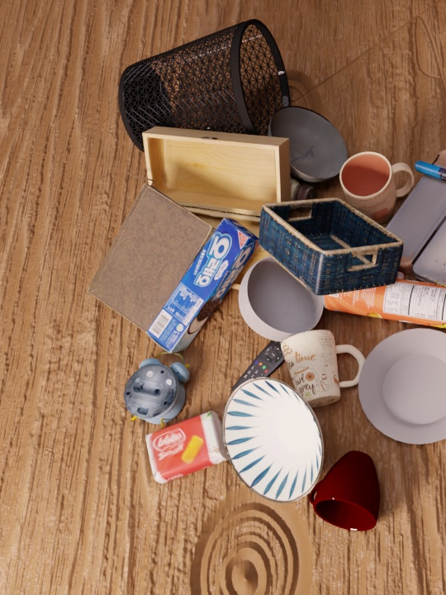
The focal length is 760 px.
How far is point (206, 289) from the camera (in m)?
1.17
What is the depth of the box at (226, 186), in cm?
125.9
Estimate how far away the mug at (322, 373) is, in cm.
112.3
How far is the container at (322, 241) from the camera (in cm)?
112.9
